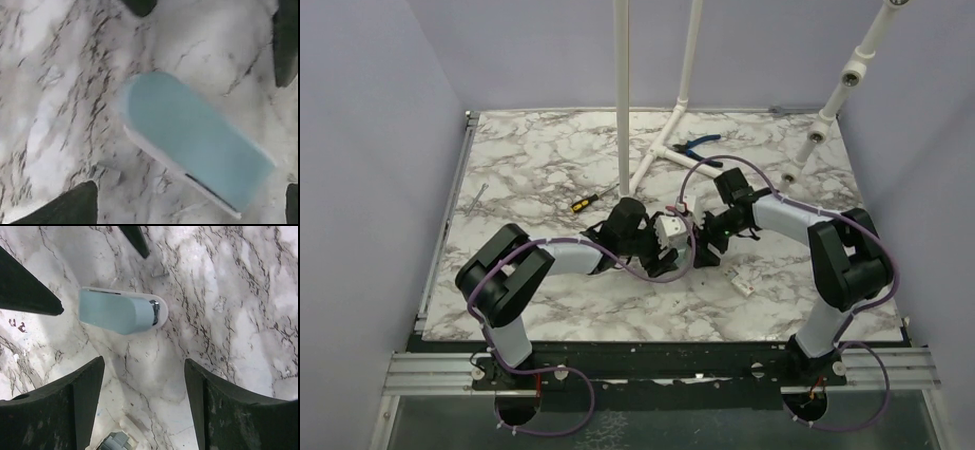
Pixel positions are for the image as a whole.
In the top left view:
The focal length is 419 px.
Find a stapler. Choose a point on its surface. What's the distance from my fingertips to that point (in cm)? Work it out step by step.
Where the fingertips would meet: pixel (191, 193), depth ~ 14.9 cm
Stapler: pixel (197, 141), depth ~ 14.3 cm
Forward = object depth - fingertip depth = 14.3 - 14.9 = -0.6 cm
Right of the fingertips ~ 0.2 cm
Down from the fingertips ~ -1.9 cm
Total distance = sqrt(forward**2 + right**2 + down**2) = sqrt((-0.6)**2 + 0.2**2 + (-1.9)**2) = 2.0 cm
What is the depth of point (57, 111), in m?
0.184
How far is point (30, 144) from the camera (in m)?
0.181
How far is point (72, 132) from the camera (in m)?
0.183
